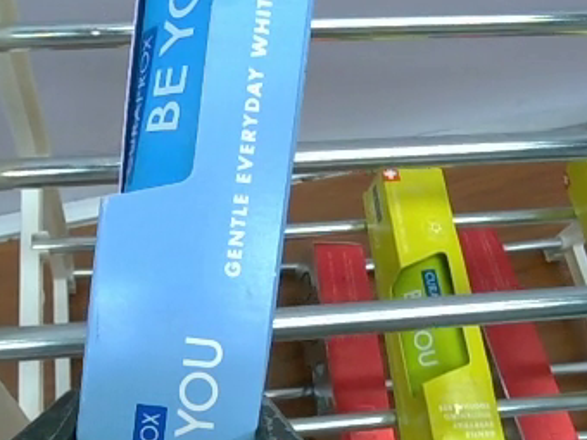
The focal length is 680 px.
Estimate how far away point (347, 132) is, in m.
0.659
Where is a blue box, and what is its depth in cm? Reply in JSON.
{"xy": [187, 256], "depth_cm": 12.5}
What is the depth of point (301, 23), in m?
0.125
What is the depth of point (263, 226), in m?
0.124
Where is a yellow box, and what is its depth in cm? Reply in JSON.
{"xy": [448, 420], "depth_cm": 31.8}
